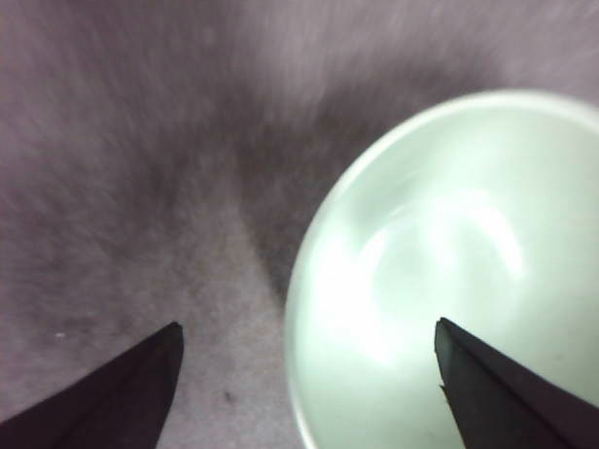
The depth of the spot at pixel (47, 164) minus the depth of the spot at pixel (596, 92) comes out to -0.03 meters.
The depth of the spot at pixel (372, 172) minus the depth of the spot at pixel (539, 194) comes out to -0.03 meters.
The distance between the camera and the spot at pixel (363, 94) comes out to 0.18 meters.
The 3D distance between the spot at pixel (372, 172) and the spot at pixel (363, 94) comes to 0.06 meters.
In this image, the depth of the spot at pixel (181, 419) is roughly 0.17 meters.
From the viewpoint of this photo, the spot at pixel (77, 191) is 0.16 meters away.
